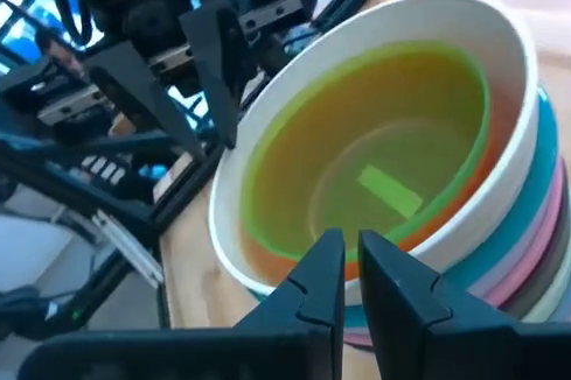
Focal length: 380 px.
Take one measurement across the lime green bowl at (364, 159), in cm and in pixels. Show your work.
Actual size ≈ 12.3 cm
Opposite edges: (253, 239), (480, 70)
Size in the image = sqrt((480 - 253)^2 + (239 - 70)^2) = 283 px
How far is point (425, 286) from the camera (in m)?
0.072
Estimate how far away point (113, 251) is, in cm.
66.5
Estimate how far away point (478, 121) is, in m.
0.167
